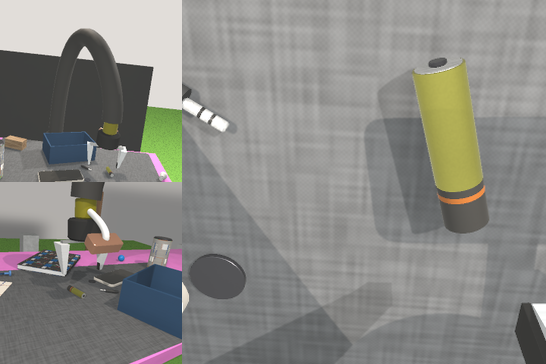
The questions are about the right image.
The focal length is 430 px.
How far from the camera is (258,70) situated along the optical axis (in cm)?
12.5

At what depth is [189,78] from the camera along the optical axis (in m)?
0.127

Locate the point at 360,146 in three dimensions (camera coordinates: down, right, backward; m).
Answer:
(-0.011, -0.001, -0.133)

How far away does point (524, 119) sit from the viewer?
126 mm

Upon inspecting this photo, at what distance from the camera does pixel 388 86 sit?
12.4cm

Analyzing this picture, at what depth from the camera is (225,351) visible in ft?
0.596

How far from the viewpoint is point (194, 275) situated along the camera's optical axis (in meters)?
0.160

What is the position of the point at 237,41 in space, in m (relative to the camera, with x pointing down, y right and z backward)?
(-0.039, -0.035, -0.121)

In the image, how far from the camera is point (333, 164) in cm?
13.7

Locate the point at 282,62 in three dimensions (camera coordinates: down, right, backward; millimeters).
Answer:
(-34, -23, -123)

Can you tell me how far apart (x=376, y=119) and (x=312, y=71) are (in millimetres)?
23

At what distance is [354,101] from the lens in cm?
12.7

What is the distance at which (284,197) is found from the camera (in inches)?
5.67
